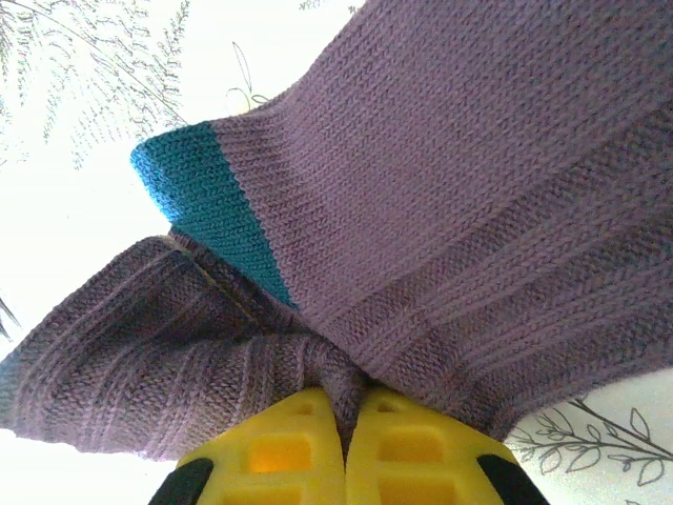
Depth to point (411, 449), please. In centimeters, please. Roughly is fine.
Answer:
7 cm
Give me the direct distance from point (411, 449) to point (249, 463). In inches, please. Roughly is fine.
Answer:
1 in
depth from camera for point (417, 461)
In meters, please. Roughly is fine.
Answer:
0.07 m
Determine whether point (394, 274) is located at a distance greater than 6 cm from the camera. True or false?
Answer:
True
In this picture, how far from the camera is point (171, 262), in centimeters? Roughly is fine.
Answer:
9 cm
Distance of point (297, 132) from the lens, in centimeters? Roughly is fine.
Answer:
8 cm
